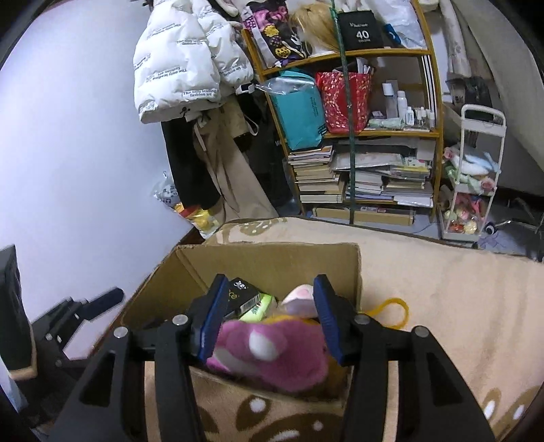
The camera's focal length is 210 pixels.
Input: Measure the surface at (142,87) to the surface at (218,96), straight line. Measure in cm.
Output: 25.9
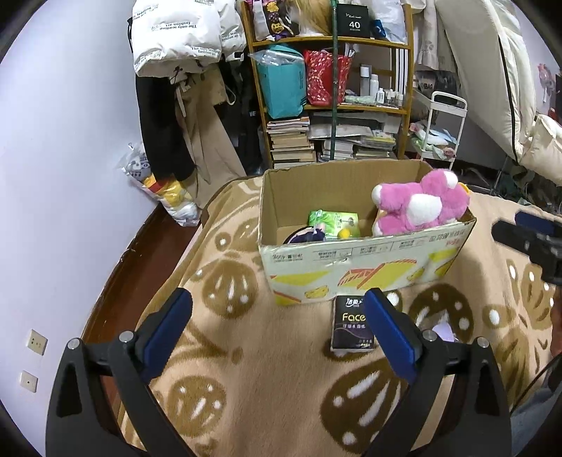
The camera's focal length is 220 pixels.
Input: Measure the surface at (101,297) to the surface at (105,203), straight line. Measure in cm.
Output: 42.0
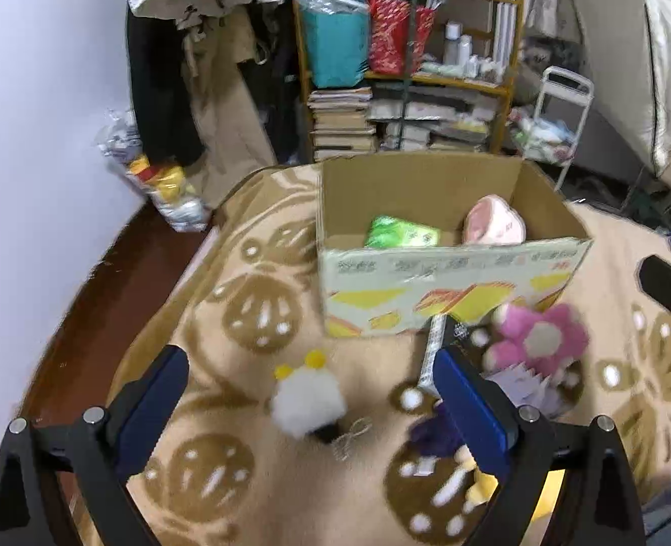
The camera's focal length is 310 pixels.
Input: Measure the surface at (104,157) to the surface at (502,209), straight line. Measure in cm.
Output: 105.3
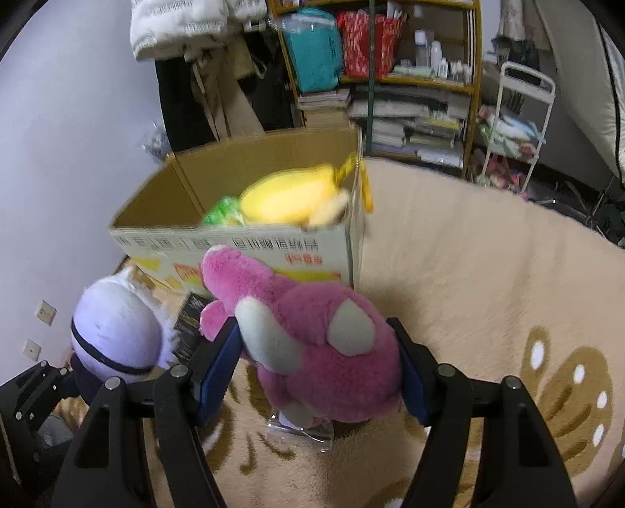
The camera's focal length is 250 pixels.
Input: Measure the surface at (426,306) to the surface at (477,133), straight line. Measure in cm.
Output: 82.4
